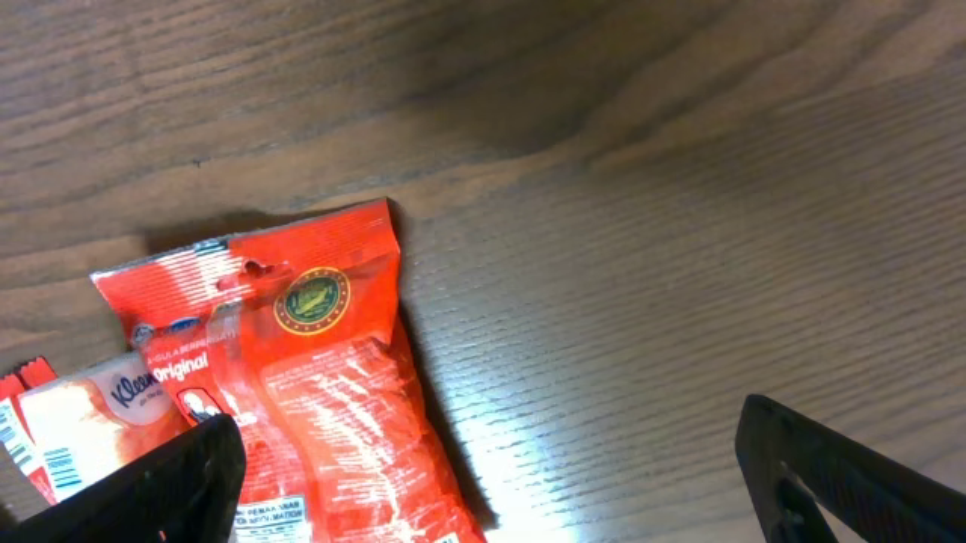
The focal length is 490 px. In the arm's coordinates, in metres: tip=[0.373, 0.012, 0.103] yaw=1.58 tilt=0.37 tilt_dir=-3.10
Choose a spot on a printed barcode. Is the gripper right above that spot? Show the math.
Printed barcode: pixel (65, 475)
Going straight down, the gripper lands at: (483, 336)
Gap right in the image ~ -0.137 m
Gap up in the image ~ -0.039 m
Image right, in the arm's axes = (cos(yaw), sin(yaw)) = (cos(1.58), sin(1.58)) = (-0.009, 1.000)
Image up, in the arm's axes = (-sin(yaw), cos(yaw)) = (-1.000, -0.009)
Move = gap right * image right + gap up * image up = -0.137 * (-0.009, 1.000) + (-0.039) * (-1.000, -0.009) = (0.040, -0.137) m
Target = tip + move = (0.373, 0.012) + (0.040, -0.137) = (0.413, -0.125) m
Distance to move = sqrt(0.040**2 + (-0.137)**2) = 0.143 m
Lined up (within 0.02 m)? 0.143 >= 0.02, so no
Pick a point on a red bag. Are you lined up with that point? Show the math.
Red bag: pixel (257, 311)
Going straight down, the gripper lands at: (483, 336)
Gap right in the image ~ -0.084 m
Gap up in the image ~ 0.013 m
Image right, in the arm's axes = (cos(yaw), sin(yaw)) = (cos(1.58), sin(1.58)) = (-0.009, 1.000)
Image up, in the arm's axes = (-sin(yaw), cos(yaw)) = (-1.000, -0.009)
Move = gap right * image right + gap up * image up = -0.084 * (-0.009, 1.000) + 0.013 * (-1.000, -0.009) = (-0.012, -0.084) m
Target = tip + move = (0.373, 0.012) + (-0.012, -0.084) = (0.361, -0.072) m
Distance to move = sqrt((-0.012)**2 + (-0.084)**2) = 0.085 m
Lined up (within 0.02 m)? 0.085 >= 0.02, so no
